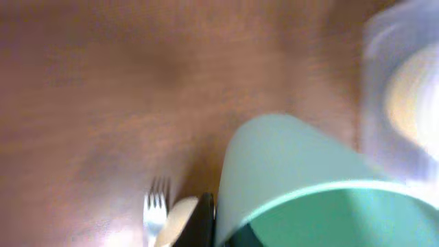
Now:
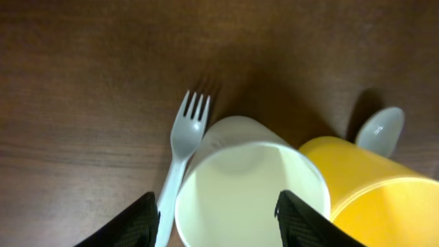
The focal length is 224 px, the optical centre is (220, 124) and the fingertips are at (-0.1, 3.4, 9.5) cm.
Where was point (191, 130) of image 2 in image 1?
[156, 218]
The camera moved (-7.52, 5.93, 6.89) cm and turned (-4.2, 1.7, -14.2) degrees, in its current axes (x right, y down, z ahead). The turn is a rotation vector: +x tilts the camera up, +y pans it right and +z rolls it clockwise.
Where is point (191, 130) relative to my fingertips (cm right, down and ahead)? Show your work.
Same point in image 1: (156, 218)
Lens distortion: small
Without the rotation = (156, 218) rotated by (4.2, -1.7, 14.2) degrees = (132, 181)
Shift in x = 132 - 191 = -59 px
Pixels from centre = 132 - 220 = -88 px
Depth = (focal length · move right - pixels from centre · move ahead) / shift = (224 · (-7.52) - (-88) · 6.89) / (-59) = (-1684.48 - (-606.32)) / (-59) = -1078.16 / (-59) = 18.3 cm
Right of the camera = (x - centre x) · depth / focal length = (191 - 220) · 18.3 / 224 = -2.4 cm
Down from the camera = (y - centre y) · depth / focal length = (130 - 124) · 18.3 / 224 = 0.5 cm
Offset = (right, down, depth) - fingertips = (-2.4, 0.5, 18.3) - (-0.1, 3.4, 9.5) = (-2.3, -2.9, 8.8) cm
Between the fingers? no
